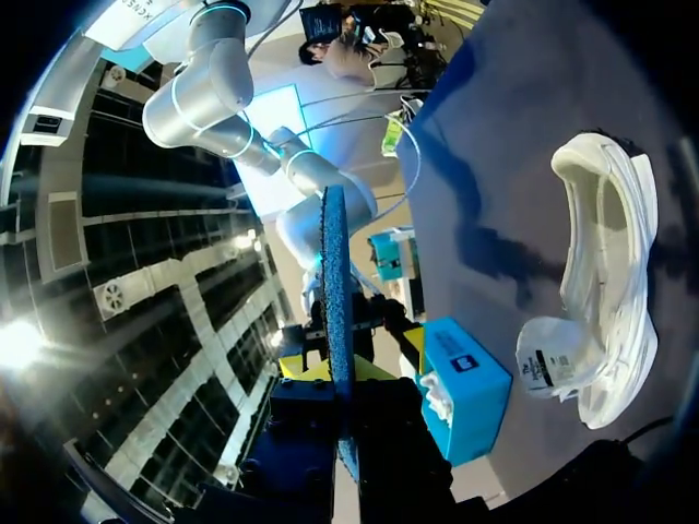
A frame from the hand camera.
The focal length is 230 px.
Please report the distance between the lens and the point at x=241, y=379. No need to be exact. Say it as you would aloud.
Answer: Four hundred sixty centimetres.
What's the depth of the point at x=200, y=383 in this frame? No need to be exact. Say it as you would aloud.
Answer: Three hundred thirty-nine centimetres.
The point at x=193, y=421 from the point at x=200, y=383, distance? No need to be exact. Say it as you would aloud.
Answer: Eighty-two centimetres.
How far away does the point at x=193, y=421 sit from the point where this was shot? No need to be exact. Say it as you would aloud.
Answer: Two hundred eighty-two centimetres.
